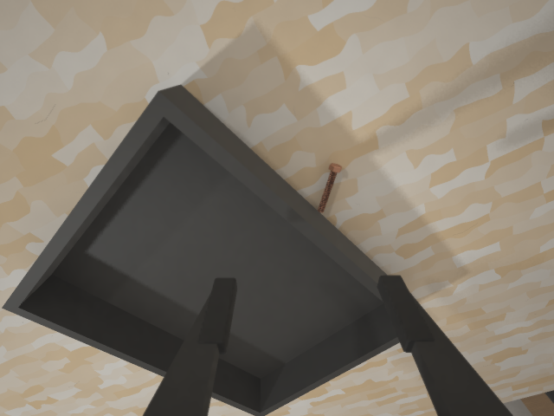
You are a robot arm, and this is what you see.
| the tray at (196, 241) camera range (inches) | 6.5 |
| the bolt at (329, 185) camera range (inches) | 5.8 |
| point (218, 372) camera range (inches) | 8.5 |
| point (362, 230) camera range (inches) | 6.7 |
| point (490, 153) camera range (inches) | 5.8 |
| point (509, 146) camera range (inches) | 5.7 |
